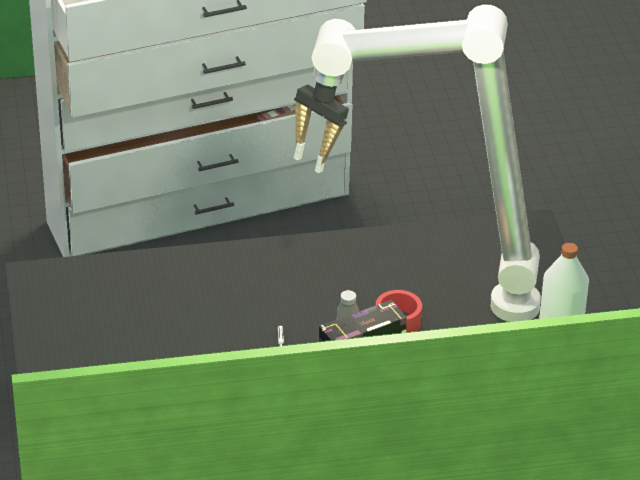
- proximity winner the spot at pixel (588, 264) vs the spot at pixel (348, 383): The spot at pixel (348, 383)
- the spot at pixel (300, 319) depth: 14.9 ft
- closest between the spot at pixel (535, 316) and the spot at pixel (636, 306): The spot at pixel (535, 316)
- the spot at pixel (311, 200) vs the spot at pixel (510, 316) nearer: The spot at pixel (510, 316)
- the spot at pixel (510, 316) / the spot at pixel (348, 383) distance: 2.8 ft
